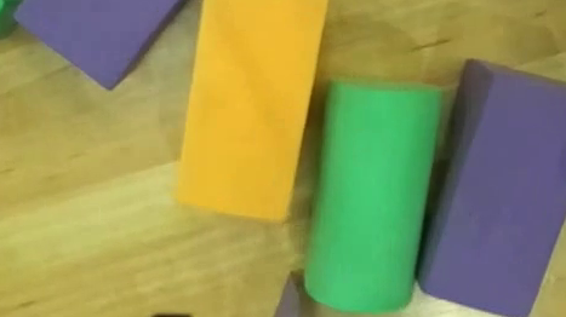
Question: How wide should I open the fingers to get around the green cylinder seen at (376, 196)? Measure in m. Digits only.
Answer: 0.036

